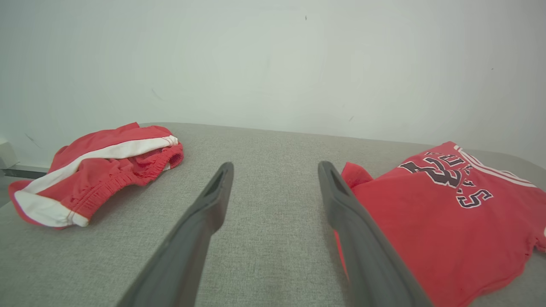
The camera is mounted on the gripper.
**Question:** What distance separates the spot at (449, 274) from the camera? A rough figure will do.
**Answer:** From the viewpoint of this photo, the spot at (449, 274) is 0.19 meters away.

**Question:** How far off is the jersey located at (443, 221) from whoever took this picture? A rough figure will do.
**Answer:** The jersey located at (443, 221) appears at a camera distance of 0.23 meters.

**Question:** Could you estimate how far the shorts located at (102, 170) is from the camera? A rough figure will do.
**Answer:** The shorts located at (102, 170) appears at a camera distance of 0.23 meters.

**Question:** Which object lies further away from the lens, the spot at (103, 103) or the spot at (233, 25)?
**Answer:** Measured from the camera, the farther of the spot at (103, 103) and the spot at (233, 25) is the spot at (103, 103).

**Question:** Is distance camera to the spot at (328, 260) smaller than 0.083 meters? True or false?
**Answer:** false

